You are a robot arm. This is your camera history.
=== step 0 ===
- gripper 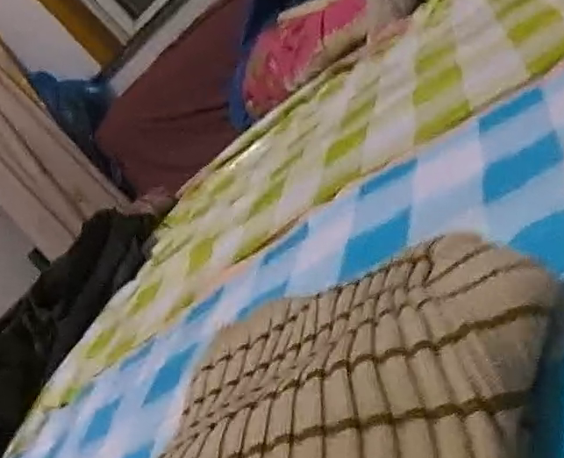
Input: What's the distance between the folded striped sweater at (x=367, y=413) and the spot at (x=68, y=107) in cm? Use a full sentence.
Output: The estimated distance from the spot at (x=68, y=107) to the folded striped sweater at (x=367, y=413) is 254 centimetres.
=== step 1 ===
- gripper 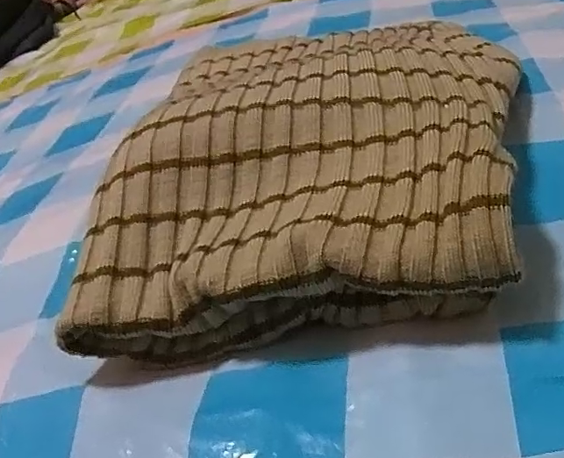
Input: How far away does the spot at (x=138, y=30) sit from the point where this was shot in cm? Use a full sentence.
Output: The camera is separated from the spot at (x=138, y=30) by 83 centimetres.
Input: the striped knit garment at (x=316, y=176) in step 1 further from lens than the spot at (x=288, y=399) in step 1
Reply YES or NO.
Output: YES.
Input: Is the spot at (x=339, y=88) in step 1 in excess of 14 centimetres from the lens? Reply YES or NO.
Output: YES.
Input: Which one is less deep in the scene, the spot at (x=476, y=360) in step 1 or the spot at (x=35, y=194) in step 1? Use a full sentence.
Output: Of the two, the spot at (x=476, y=360) in step 1 and the spot at (x=35, y=194) in step 1, the one nearest the camera is the spot at (x=476, y=360) in step 1.
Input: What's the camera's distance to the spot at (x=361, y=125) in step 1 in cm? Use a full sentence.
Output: Seen from the camera, the spot at (x=361, y=125) in step 1 lies at a depth of 27 centimetres.
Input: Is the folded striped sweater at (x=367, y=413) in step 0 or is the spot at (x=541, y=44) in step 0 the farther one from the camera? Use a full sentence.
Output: Of the folded striped sweater at (x=367, y=413) in step 0 and the spot at (x=541, y=44) in step 0, the camera is farther from the spot at (x=541, y=44) in step 0.
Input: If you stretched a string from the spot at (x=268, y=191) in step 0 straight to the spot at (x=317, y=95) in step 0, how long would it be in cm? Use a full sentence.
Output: The straight-line distance between the spot at (x=268, y=191) in step 0 and the spot at (x=317, y=95) in step 0 is 45 centimetres.
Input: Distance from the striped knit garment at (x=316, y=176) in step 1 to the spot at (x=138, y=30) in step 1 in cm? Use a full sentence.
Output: distance from the spot at (x=138, y=30) in step 1 to the striped knit garment at (x=316, y=176) in step 1 is roughly 65 centimetres
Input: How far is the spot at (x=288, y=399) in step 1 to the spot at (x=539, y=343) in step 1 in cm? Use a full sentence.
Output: Measured in 3D, the distance from the spot at (x=288, y=399) in step 1 to the spot at (x=539, y=343) in step 1 is 9 centimetres.
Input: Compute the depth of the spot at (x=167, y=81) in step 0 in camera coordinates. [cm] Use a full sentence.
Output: The spot at (x=167, y=81) in step 0 is at a depth of 230 centimetres.
